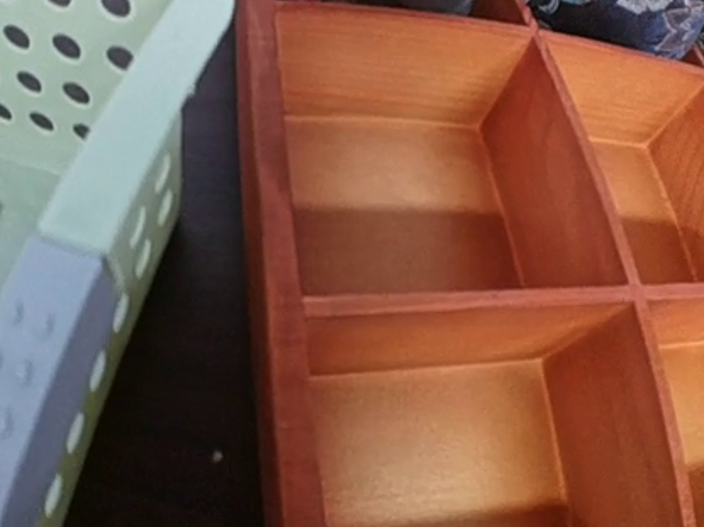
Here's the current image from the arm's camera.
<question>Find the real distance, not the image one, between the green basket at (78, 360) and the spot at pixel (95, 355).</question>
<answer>About 0.2 inches.</answer>
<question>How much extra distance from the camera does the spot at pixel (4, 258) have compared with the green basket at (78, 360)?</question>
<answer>About 3.0 inches.</answer>
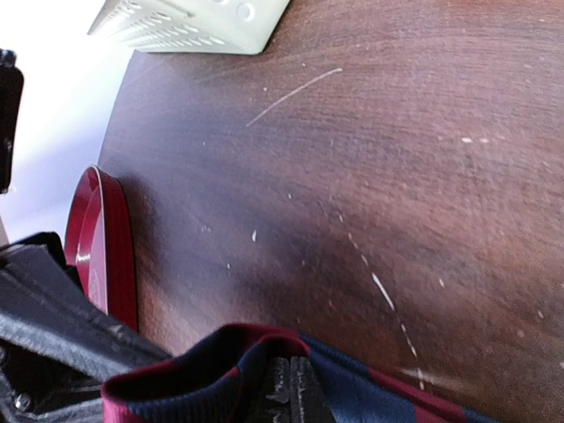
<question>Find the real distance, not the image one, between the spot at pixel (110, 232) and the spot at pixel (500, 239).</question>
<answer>About 9.3 inches.</answer>
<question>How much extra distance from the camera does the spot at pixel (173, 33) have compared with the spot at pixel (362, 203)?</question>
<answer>About 1.9 inches.</answer>
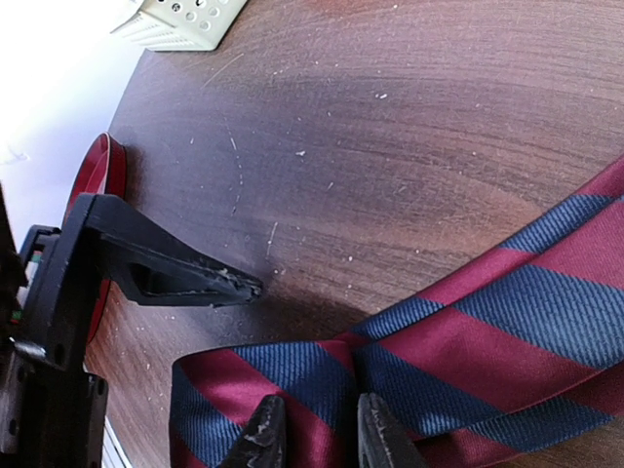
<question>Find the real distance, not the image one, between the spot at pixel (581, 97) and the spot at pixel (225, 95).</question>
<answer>About 8.5 inches.</answer>
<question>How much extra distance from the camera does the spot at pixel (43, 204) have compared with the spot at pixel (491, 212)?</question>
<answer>About 14.2 inches.</answer>
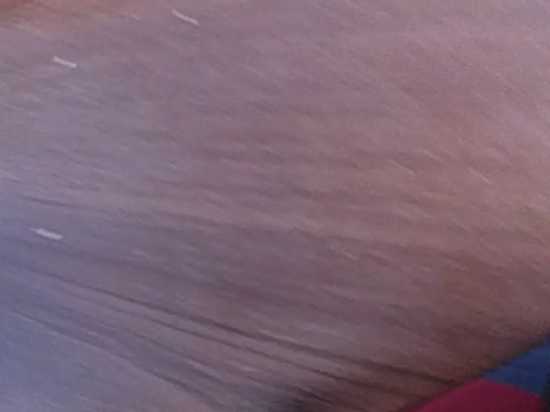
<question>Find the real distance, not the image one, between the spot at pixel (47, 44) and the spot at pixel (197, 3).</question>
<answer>About 2.6 inches.</answer>
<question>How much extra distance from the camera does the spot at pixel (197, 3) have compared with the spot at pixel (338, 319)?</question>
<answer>About 1.3 inches.</answer>
